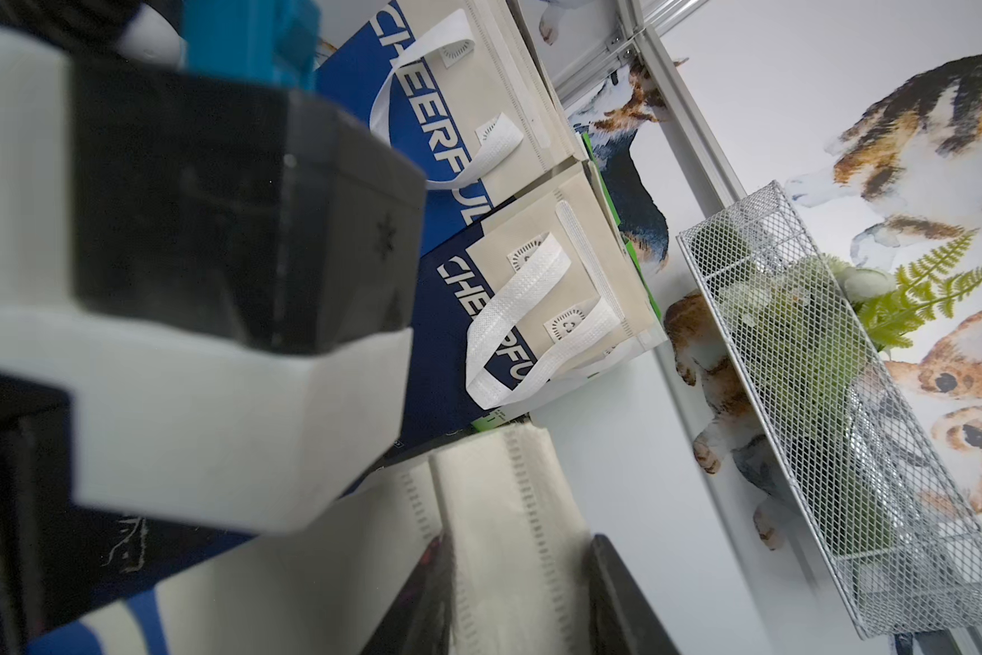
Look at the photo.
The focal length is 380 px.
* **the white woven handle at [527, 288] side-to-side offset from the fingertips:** 0.2 centimetres right
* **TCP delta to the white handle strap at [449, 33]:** 6.2 centimetres left, 16.1 centimetres up, 31.7 centimetres forward
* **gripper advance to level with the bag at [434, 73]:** 33.1 centimetres
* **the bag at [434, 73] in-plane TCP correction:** 8.0 centimetres left, 13.7 centimetres up
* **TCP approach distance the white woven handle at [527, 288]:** 16.9 centimetres
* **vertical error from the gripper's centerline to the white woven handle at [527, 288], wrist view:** 0.8 centimetres up
